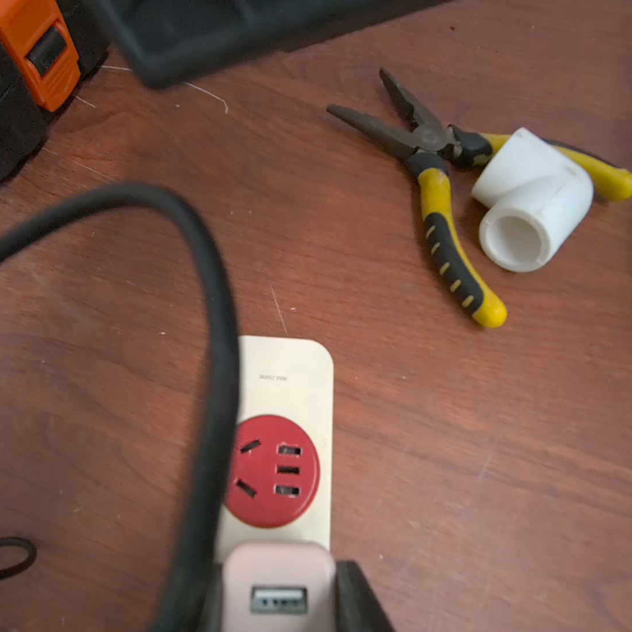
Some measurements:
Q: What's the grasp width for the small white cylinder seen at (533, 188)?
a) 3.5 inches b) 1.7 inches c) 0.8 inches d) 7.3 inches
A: b)
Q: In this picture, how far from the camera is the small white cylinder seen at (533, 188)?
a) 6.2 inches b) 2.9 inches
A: a)
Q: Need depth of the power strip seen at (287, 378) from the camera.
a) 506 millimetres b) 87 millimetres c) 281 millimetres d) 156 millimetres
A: d)
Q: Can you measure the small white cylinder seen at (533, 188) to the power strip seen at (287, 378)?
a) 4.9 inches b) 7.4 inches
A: a)
